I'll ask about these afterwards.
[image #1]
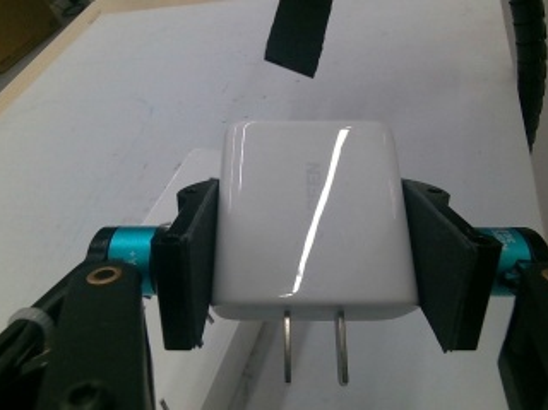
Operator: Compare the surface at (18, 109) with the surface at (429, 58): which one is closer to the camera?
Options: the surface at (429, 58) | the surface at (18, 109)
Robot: the surface at (429, 58)
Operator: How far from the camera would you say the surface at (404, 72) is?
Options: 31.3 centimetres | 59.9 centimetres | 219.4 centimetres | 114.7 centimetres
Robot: 31.3 centimetres
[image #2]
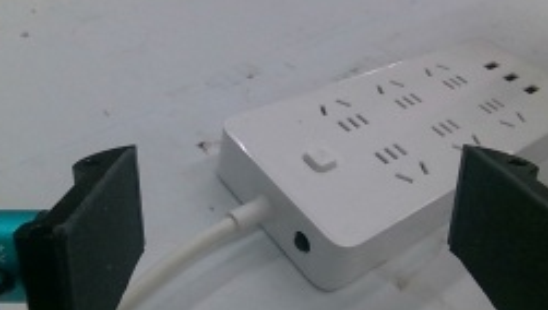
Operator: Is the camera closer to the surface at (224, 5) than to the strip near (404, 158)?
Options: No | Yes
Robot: No
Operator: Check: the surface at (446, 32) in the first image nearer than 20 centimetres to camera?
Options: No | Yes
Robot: No
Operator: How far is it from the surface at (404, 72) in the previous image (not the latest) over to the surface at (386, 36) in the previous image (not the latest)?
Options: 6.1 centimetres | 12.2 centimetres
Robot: 6.1 centimetres
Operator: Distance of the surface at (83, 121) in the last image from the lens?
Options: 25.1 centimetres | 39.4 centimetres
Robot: 25.1 centimetres
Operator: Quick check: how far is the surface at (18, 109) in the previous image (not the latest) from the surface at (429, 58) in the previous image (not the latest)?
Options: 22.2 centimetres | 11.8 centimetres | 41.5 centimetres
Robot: 41.5 centimetres
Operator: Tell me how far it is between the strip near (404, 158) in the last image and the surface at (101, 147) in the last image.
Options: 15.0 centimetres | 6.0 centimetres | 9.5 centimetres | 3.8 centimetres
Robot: 15.0 centimetres
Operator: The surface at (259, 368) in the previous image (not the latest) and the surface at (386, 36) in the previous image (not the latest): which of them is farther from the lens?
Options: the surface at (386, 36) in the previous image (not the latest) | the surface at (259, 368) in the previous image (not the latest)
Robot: the surface at (386, 36) in the previous image (not the latest)
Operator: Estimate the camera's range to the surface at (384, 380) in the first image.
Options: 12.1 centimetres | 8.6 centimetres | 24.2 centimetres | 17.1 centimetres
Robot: 17.1 centimetres
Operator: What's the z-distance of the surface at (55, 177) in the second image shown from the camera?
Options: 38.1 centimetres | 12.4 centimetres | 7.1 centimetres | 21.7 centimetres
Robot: 21.7 centimetres
